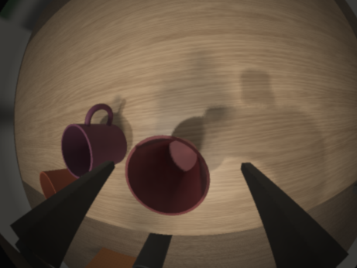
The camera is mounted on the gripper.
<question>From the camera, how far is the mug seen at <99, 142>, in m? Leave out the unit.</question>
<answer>0.172</answer>
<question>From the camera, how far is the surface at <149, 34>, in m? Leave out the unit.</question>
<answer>0.225</answer>
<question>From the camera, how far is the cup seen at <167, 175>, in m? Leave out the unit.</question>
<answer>0.206</answer>
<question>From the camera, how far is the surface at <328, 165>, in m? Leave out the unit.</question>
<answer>0.173</answer>
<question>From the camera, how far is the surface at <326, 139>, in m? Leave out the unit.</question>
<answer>0.173</answer>
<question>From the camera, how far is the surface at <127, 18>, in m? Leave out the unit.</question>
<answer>0.230</answer>
